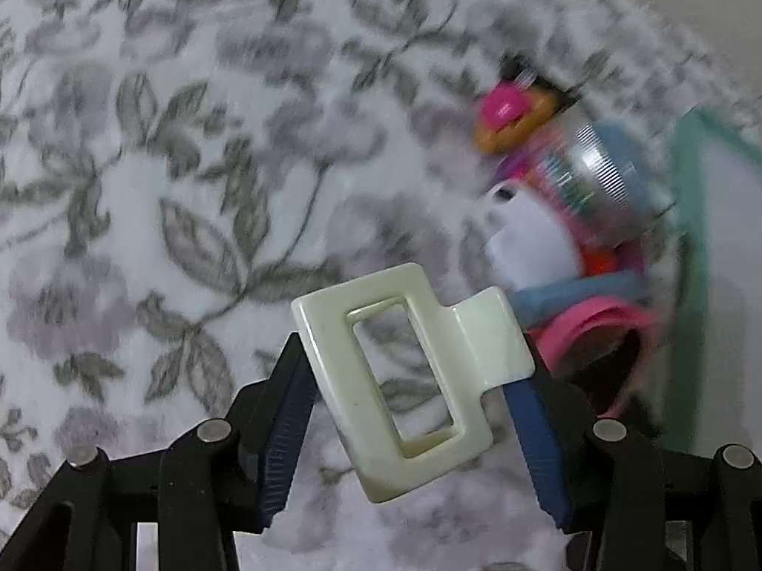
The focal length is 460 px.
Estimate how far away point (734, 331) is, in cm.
25.2
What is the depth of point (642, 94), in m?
0.33
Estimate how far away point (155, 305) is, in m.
0.19
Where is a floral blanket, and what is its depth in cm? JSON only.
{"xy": [167, 98], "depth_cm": 22.8}
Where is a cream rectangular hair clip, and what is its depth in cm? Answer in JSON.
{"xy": [475, 348], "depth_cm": 10.8}
